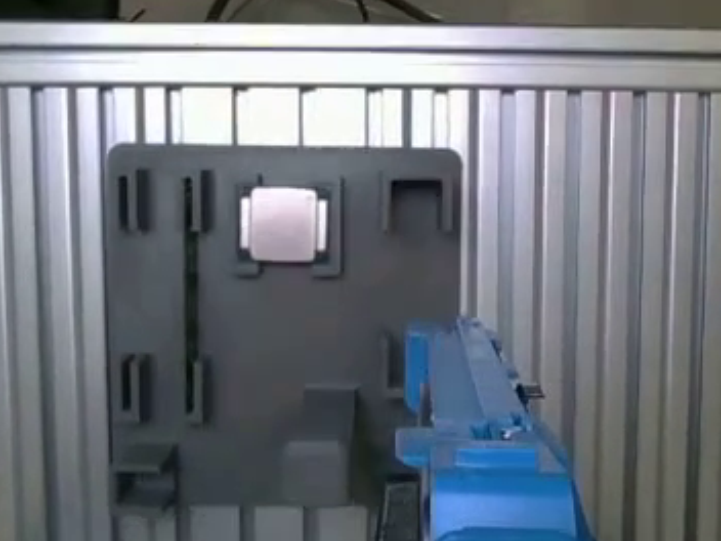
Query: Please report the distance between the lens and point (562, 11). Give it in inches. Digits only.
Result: 49.0
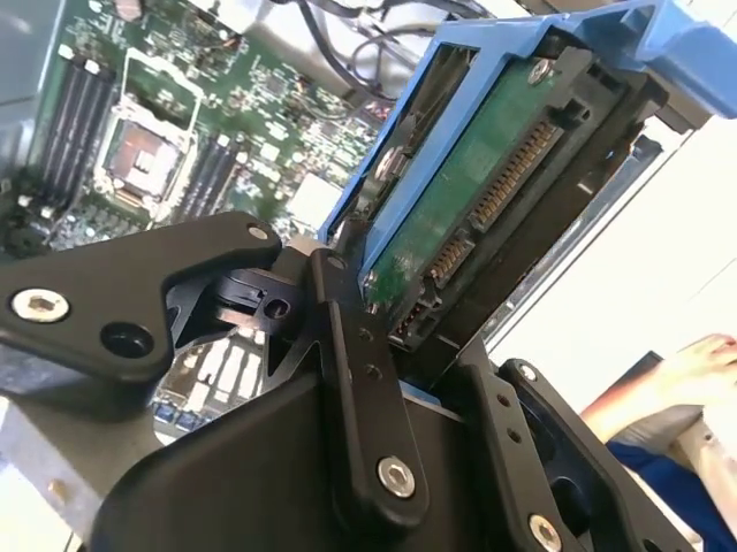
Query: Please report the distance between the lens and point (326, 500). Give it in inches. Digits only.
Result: 2.6
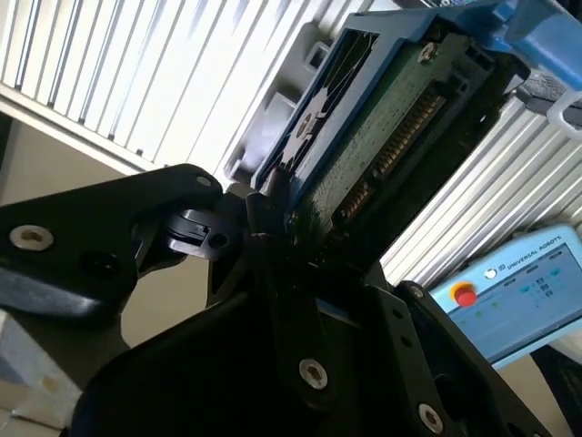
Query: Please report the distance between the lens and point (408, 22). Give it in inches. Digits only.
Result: 4.3
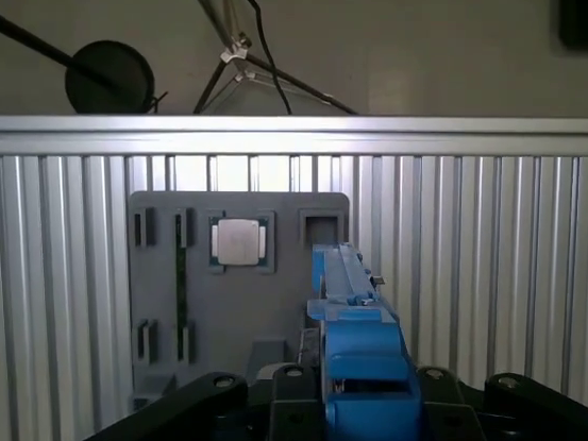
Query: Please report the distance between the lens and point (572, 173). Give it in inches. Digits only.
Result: 16.2
